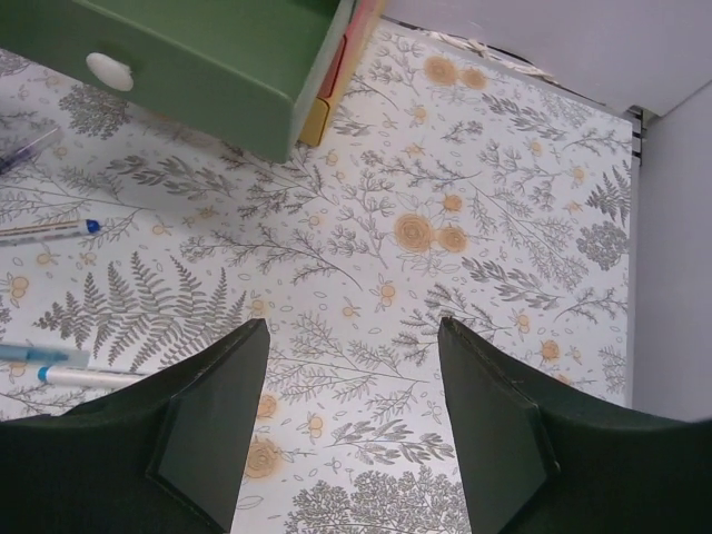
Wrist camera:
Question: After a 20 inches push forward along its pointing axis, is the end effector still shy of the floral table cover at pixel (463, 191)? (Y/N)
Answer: N

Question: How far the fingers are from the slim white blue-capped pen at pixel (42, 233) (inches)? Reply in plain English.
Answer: 12.4 inches away.

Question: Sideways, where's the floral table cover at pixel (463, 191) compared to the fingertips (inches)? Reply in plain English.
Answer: My estimate is 4.3 inches right.

